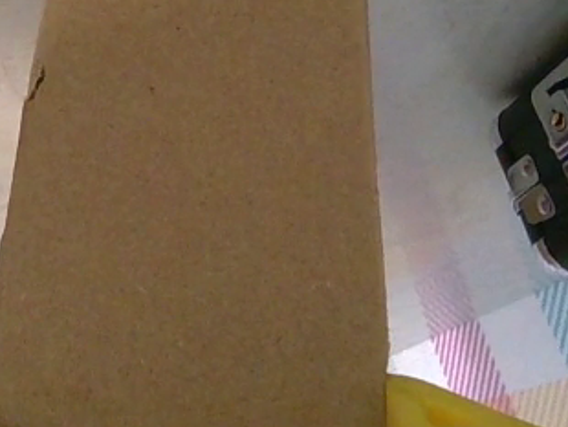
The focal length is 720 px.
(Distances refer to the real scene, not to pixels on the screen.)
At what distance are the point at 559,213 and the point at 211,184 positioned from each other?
0.178m

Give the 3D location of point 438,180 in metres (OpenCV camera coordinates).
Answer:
(0.069, -0.016, 0.341)

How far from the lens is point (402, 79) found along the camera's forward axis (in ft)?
0.778

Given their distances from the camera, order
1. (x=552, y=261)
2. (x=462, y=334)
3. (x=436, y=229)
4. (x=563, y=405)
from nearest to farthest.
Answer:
1. (x=552, y=261)
2. (x=436, y=229)
3. (x=563, y=405)
4. (x=462, y=334)

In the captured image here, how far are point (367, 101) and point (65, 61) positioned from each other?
0.042 metres

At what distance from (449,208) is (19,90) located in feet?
0.842

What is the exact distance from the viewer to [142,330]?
8.5cm

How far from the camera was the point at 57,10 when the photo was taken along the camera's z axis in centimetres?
10.0

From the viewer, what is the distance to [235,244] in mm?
90

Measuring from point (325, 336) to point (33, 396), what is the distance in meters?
0.034

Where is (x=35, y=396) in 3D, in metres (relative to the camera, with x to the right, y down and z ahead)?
(-0.028, 0.021, 0.081)

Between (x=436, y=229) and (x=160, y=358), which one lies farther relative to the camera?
(x=436, y=229)

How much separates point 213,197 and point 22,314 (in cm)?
2.8

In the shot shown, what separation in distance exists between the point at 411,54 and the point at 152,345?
0.161 m

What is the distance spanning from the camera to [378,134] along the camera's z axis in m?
0.274

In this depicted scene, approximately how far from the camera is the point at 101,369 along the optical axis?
83 mm

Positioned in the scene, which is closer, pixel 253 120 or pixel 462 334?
pixel 253 120

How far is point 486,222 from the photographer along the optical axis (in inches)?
17.05

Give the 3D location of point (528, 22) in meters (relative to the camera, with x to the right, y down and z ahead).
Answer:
(0.072, -0.057, 0.223)

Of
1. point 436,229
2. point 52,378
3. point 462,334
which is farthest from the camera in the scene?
point 462,334

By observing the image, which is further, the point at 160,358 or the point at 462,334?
the point at 462,334

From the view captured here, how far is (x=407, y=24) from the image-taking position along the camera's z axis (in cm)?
20.5

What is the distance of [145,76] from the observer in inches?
3.83
